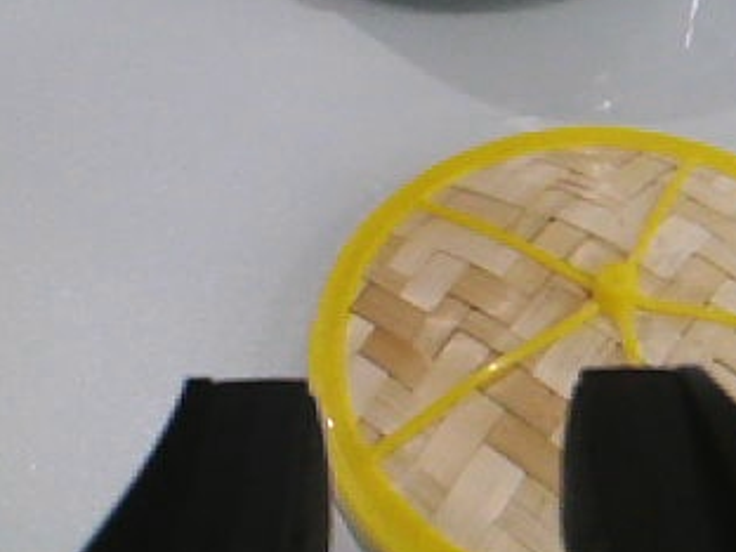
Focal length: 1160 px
Q1. Check if the spot at column 727, row 286 is closer to camera than the spot at column 168, row 279. Answer yes or no.
A1. yes

Q2. the depth at the spot at column 267, row 399? In centimetres, please.
A2. around 10.9 cm

Q3. Could you estimate how far the spot at column 484, row 251 is from the camera? In centimetres, please.
A3. around 43.5 cm

Q4. How far does the spot at column 484, row 251 sit from the spot at column 168, row 279? In centimetres, please.
A4. around 13.3 cm

Q5. I'm wondering how far the spot at column 267, row 399 is from the spot at column 204, row 253. In centimetres, please.
A5. around 38.3 cm

Q6. Which is farther from the spot the photo was taken from, the spot at column 121, row 399 or the spot at column 138, row 133?
A6. the spot at column 138, row 133

Q7. Please report the distance between the lens and the spot at column 204, row 253. In centimetres, please.
A7. around 48.8 cm

Q8. Give the 3D distance separating the spot at column 138, row 133 and the spot at column 121, row 399. In centimetres, please.
A8. around 14.6 cm

